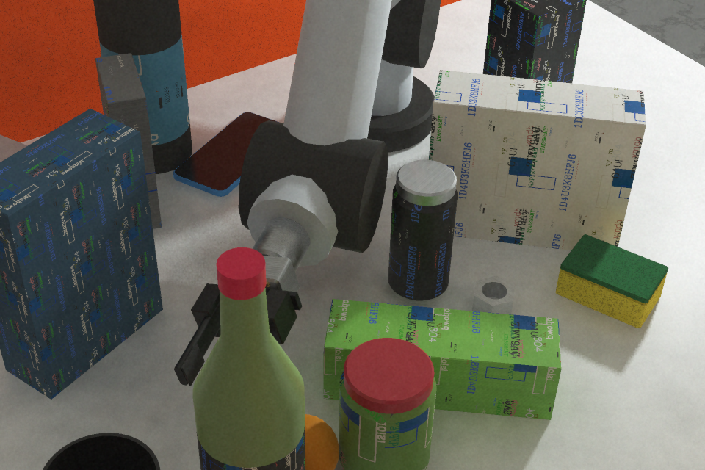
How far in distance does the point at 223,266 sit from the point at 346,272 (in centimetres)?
45.5

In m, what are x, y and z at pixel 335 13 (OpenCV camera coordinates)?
(-0.016, -0.209, 1.021)

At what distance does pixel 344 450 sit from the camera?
89.7 cm

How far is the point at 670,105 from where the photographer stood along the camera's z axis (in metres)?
1.37

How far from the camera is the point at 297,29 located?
158.9 centimetres

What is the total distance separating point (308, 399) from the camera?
38.53 inches

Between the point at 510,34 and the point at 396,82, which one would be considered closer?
the point at 510,34

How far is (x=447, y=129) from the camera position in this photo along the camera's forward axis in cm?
107.4

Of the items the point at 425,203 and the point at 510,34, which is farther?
the point at 510,34

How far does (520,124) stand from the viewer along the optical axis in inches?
41.57

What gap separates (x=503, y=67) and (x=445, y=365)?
411mm

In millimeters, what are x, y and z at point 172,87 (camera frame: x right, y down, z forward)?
(-196, -161, 1177)

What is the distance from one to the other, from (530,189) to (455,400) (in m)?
0.26

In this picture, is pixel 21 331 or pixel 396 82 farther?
pixel 396 82

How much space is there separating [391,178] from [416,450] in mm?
433

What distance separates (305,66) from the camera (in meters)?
1.03

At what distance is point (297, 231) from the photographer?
38.60 inches
